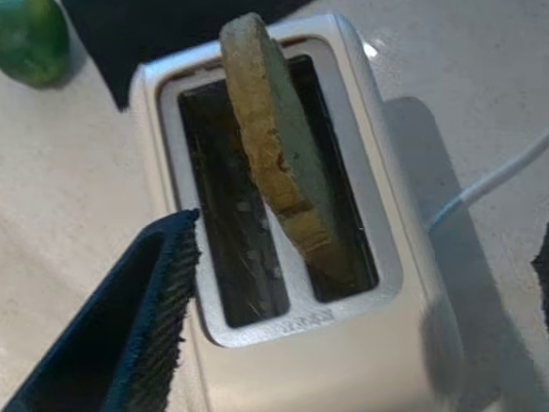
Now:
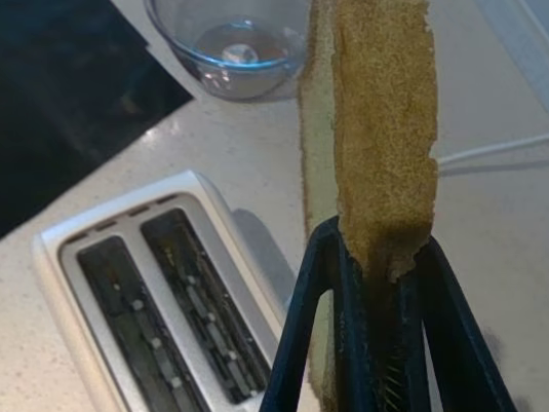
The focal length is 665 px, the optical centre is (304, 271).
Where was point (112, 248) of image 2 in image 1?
[219, 92]
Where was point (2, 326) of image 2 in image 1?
[130, 187]
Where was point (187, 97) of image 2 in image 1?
out of view
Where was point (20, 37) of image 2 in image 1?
out of view
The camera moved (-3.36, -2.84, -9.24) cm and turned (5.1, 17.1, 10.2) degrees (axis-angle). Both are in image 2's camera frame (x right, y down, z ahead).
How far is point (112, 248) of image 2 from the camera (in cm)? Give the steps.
In image 1: (219, 92)
Lens distortion: small
Corrected for the turn = (219, 92) rotated by (-5.1, -17.1, -10.2) degrees = (-21, 178)
Shift in x = -21 - 112 = -133 px
Pixels from centre = -21 - 304 = -325 px
Depth = (focal length * move right - pixels from centre * move ahead) / shift = (665 * (-3.36) - (-325) * (-9.24)) / (-133) = (-2234.4 - 3003) / (-133) = -5237.4 / (-133) = 39.4 cm
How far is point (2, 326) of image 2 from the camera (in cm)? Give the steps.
In image 1: (130, 187)
Lens distortion: small
Corrected for the turn = (130, 187) rotated by (-5.1, -17.1, -10.2) degrees = (-114, 295)
Shift in x = -114 - 2 = -116 px
Pixels from centre = -114 - 304 = -418 px
Depth = (focal length * move right - pixels from centre * move ahead) / shift = (665 * (-3.36) - (-418) * (-9.24)) / (-116) = (-2234.4 - 3862.32) / (-116) = -6096.72 / (-116) = 52.6 cm
